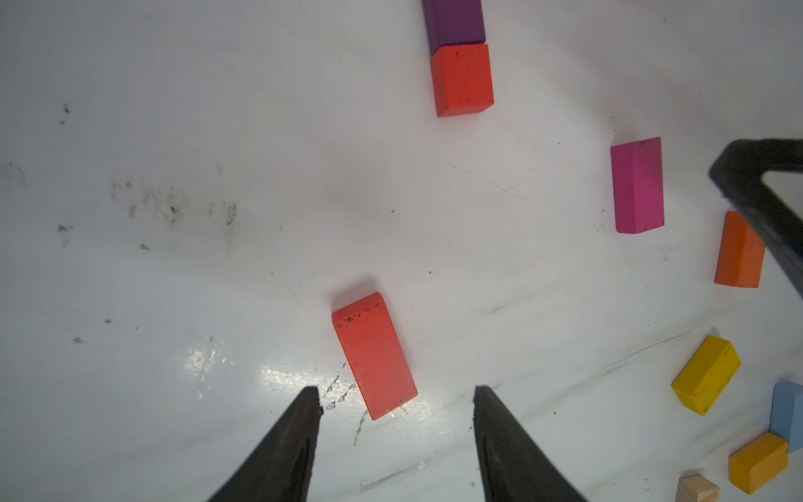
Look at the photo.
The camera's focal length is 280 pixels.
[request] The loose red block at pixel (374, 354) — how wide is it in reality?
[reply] 1.1 inches
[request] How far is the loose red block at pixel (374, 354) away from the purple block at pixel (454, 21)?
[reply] 6.8 inches
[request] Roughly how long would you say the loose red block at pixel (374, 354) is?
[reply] 2.4 inches
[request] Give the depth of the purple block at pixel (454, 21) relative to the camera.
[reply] 5.9 inches
